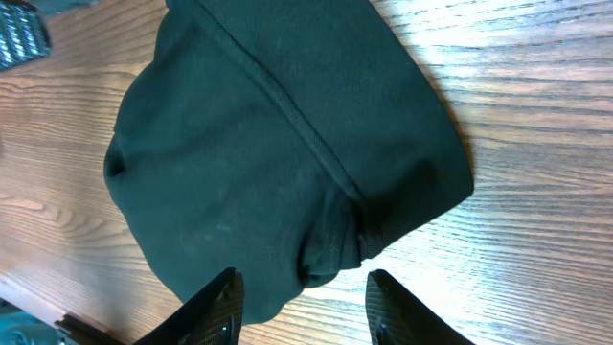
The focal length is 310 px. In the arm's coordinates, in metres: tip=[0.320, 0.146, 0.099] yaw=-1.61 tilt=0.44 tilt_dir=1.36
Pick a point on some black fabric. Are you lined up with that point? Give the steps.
Black fabric: at (285, 157)
Where the gripper would land: (377, 176)
Gap right in the image ≈ -0.056 m
Gap up in the image ≈ 0.007 m
Image right, in the arm's axes = (cos(yaw), sin(yaw)) = (cos(-1.61), sin(-1.61)) = (-0.039, -0.999)
Image up, in the arm's axes = (-sin(yaw), cos(yaw)) = (0.999, -0.039)
Move = gap right × image right + gap up × image up = -0.056 × (-0.039, -0.999) + 0.007 × (0.999, -0.039) = (0.009, 0.056) m
Target = tip + move = (0.320, 0.146) + (0.009, 0.056) = (0.329, 0.202) m
Length of the move = √(0.009² + 0.056²) = 0.057 m
Lined up (within 0.02 m)? 0.057 ≥ 0.02, so no
